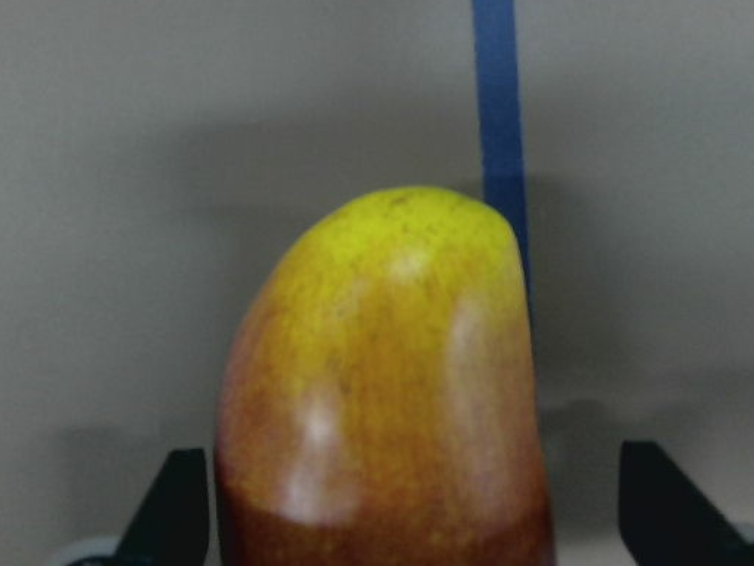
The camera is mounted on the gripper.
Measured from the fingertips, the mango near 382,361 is 2.6 in away.
